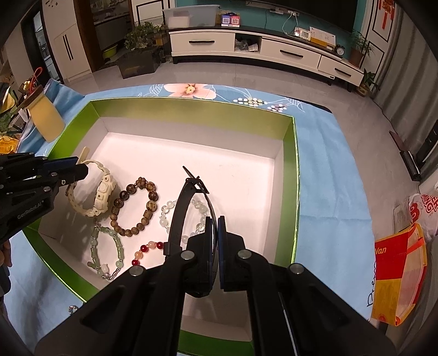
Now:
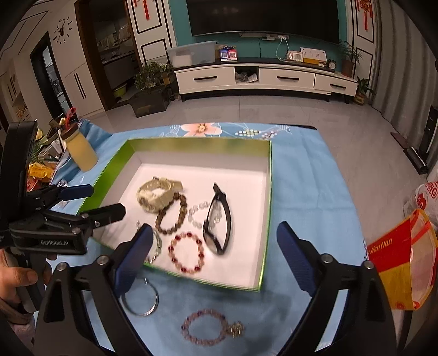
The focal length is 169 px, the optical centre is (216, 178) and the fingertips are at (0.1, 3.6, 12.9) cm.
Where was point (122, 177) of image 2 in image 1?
[81, 149]
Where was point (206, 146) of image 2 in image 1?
[194, 112]
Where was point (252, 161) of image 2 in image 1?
[258, 142]
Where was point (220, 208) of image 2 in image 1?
[206, 210]
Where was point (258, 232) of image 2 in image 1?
[261, 246]
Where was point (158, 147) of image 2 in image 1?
[130, 111]
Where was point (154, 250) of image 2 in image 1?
[114, 262]
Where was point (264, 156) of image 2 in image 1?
[276, 138]
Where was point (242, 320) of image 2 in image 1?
out of view
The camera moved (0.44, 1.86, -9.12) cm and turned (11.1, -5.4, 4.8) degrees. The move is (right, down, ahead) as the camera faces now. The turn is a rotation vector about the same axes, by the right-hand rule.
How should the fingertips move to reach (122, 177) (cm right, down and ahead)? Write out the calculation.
In image 1: (81, 149)
Lens distortion: too large to triangulate
Depth ≈ 30.1 cm
Right of the camera ≈ -18.8 cm
Down from the camera ≈ -0.2 cm
From the fingertips = (right, down, depth) − fingertips = (-18.8, -0.2, 30.1) − (0.1, 3.6, 12.9) = (-18.9, -3.8, 17.2) cm
Between the fingers? no
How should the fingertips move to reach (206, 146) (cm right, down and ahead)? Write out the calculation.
In image 1: (194, 112)
Lens distortion: small
Corrected for the turn = (194, 112) rotated by (-11.1, 5.4, -4.8) degrees = (207, 149)
Parallax in y = 149 − 146 = 3 px, too small to triangulate
Depth ≈ 27.9 cm
Right of the camera ≈ -1.5 cm
Down from the camera ≈ -5.4 cm
From the fingertips = (right, down, depth) − fingertips = (-1.5, -5.4, 27.9) − (0.1, 3.6, 12.9) = (-1.6, -9.0, 15.0) cm
Between the fingers? no
